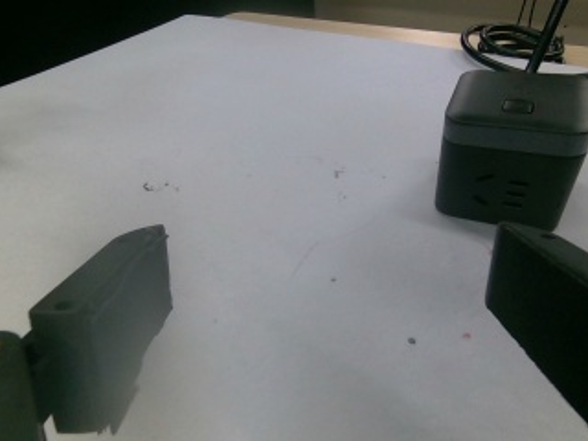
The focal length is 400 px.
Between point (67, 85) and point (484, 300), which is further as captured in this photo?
point (67, 85)

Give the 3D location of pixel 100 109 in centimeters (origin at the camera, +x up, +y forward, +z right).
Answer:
(11.0, 39.4, -19.2)

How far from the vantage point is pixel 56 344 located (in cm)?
6.4

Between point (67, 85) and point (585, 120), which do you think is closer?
point (585, 120)

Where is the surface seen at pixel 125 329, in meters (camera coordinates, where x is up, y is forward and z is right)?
(-0.020, 0.074, -0.031)

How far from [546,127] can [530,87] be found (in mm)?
37

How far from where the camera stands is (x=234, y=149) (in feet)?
0.98

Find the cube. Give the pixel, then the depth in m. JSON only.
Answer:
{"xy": [519, 146], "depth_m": 0.173}

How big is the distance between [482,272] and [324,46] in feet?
1.11

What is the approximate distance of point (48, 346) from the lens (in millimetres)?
64

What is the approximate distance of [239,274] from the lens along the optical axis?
0.665 feet

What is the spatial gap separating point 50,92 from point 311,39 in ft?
0.99

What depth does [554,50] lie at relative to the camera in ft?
1.19

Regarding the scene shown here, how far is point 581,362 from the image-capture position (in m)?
0.07

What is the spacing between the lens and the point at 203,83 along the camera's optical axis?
1.337 feet

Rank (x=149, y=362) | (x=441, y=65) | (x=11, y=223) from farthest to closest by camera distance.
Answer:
1. (x=441, y=65)
2. (x=11, y=223)
3. (x=149, y=362)

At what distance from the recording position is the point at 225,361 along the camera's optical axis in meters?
0.17

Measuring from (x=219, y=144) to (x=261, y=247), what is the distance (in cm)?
12.5
